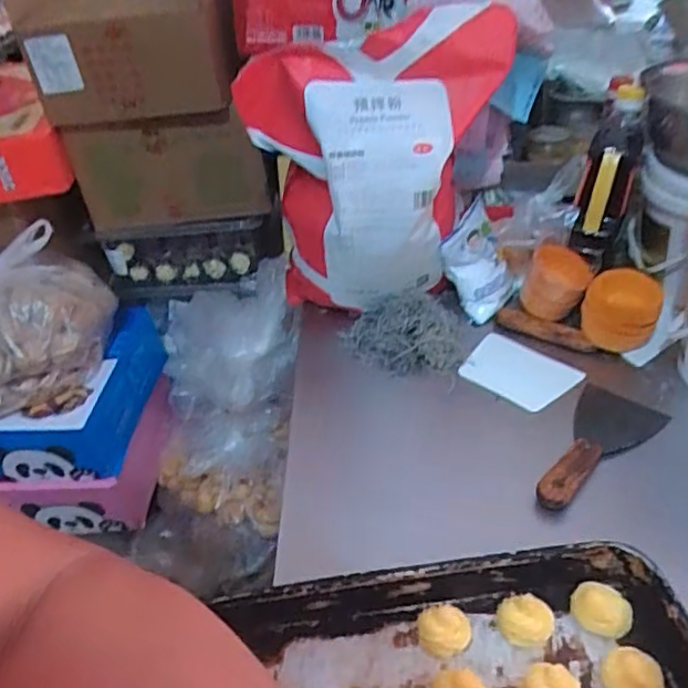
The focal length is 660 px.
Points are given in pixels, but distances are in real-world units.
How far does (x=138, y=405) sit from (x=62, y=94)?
19.26 inches

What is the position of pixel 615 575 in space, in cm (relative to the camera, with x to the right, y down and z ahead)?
(21.8, 18.6, 53.2)

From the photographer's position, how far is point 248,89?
69.2 centimetres

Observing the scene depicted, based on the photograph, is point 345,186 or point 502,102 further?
point 502,102

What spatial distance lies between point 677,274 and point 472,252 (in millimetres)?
243

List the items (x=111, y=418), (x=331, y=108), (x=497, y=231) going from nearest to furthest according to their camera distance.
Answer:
(x=331, y=108) → (x=497, y=231) → (x=111, y=418)

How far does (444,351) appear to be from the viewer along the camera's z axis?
2.572 feet

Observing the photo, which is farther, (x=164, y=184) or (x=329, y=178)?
(x=164, y=184)

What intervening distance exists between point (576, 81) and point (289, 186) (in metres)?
0.44

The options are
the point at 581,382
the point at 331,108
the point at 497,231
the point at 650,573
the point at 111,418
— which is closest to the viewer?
the point at 650,573

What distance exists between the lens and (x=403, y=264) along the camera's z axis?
81.9 cm

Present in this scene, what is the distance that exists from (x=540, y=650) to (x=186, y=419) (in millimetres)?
684

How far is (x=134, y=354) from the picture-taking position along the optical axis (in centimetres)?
109.8

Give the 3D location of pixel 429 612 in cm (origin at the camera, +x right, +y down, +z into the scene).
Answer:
(6.9, 21.5, 53.1)

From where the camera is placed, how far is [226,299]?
1077 millimetres

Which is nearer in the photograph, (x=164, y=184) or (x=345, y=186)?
(x=345, y=186)

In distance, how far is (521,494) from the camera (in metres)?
0.72

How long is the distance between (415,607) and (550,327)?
15.75 inches

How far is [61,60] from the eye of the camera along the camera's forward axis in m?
0.90

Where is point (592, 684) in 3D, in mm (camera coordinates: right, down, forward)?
(188, 257, 501)

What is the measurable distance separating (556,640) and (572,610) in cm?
3.0

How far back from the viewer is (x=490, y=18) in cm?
63.0

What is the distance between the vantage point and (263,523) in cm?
102.5
